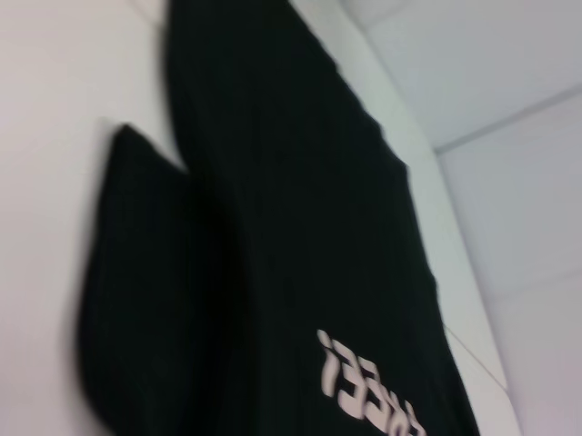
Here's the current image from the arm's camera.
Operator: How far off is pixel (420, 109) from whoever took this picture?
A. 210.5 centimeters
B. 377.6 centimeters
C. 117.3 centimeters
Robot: C.
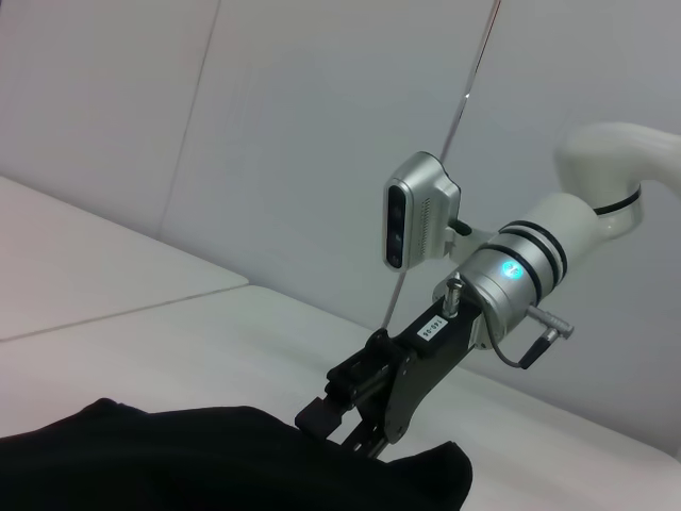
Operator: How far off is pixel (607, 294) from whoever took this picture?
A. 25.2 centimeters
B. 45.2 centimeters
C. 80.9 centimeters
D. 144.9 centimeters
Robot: C.
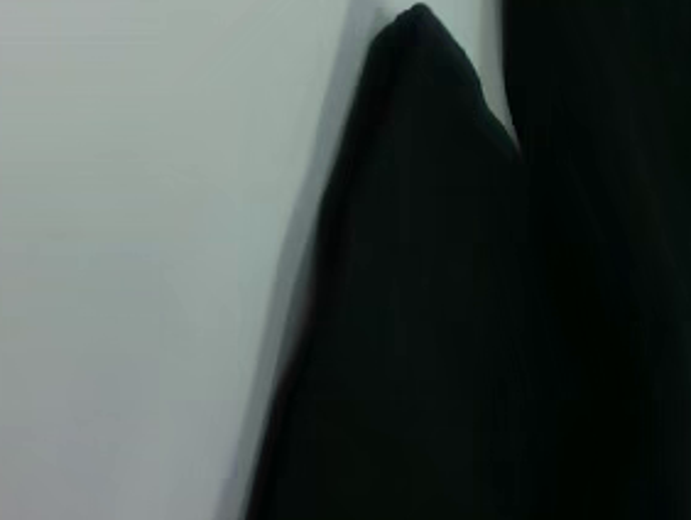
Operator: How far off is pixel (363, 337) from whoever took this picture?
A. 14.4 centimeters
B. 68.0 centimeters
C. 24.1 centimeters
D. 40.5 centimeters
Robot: C.
